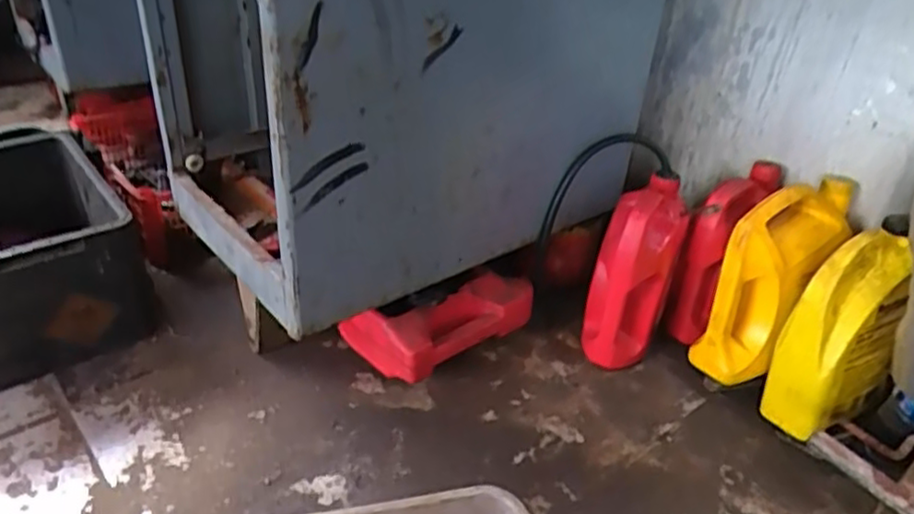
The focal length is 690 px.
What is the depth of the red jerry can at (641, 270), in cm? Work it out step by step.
Edges: (662, 176), (602, 368)
Actual span ≈ 30.9 cm
Apparent span = √((662 - 602)² + (368 - 176)²) = 201 px
Distance = focal length × actual span / apparent span = 690 × 30.9 / 201 = 106.1 cm
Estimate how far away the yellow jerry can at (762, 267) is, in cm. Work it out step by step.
Edges: (830, 174), (705, 375)
Actual span ≈ 34.5 cm
Apparent span = √((830 - 705)² + (375 - 174)²) = 237 px
Distance = focal length × actual span / apparent span = 690 × 34.5 / 237 = 100.4 cm
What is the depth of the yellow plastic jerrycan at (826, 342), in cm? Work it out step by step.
Edges: (868, 229), (806, 442)
Actual span ≈ 30.5 cm
Apparent span = √((868 - 806)² + (442 - 229)²) = 222 px
Distance = focal length × actual span / apparent span = 690 × 30.5 / 222 = 94.8 cm
